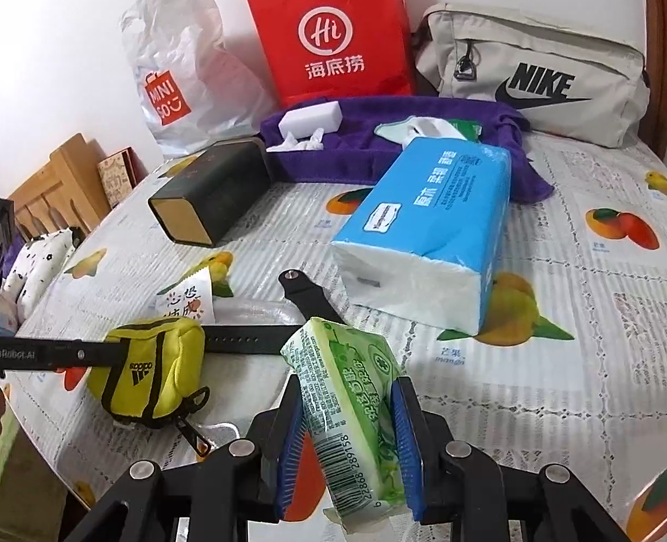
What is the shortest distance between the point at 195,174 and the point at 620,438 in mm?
402

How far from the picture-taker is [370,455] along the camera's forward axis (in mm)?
91

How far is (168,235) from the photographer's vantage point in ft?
1.134

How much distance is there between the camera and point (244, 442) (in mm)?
76

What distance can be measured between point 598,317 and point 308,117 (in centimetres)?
40.9

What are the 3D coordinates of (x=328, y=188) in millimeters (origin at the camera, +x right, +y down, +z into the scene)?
(-6, -88, 349)

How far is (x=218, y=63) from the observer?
452 millimetres

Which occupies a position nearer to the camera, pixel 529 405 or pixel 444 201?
pixel 529 405

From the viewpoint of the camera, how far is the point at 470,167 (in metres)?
0.214

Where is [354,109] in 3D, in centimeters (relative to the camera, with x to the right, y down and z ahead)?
(3.1, -25.6, 48.1)

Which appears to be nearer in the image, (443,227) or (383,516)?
(383,516)

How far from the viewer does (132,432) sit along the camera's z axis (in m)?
0.183

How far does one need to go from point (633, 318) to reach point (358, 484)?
0.706 ft

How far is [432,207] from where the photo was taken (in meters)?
0.188

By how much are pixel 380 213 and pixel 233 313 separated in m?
0.133

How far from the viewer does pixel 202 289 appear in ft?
0.839

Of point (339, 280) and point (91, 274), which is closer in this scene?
point (339, 280)

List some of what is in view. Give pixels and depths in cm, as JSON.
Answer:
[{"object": "blue tissue pack", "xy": [430, 236], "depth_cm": 17.3}, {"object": "black strap", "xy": [257, 339], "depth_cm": 21.1}, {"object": "counter", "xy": [587, 279], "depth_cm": 19.3}, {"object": "green tissue pack", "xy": [352, 409], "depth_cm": 9.7}]
